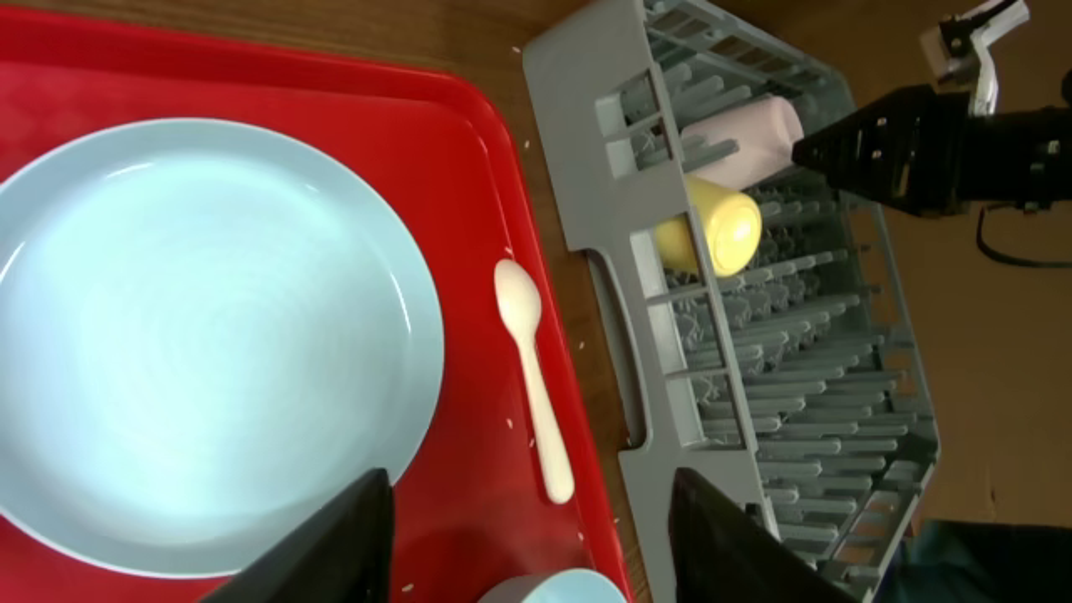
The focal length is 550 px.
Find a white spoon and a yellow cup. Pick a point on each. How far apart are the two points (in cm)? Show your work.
White spoon: pixel (515, 287), depth ≈ 34.4 cm
Yellow cup: pixel (727, 210), depth ≈ 34.2 cm
Gap in the image plane ≈ 14.3 cm
Depth gap = 34.4 − 34.2 = 0.2 cm
Total distance = √(gap in the image plane² + depth gap²) = √(14.3² + 0.2²) = 14.3 cm
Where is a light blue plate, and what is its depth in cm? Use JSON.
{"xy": [221, 320], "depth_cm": 23.2}
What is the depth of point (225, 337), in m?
0.232
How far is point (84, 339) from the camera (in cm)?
20.0
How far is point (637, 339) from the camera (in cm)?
37.3
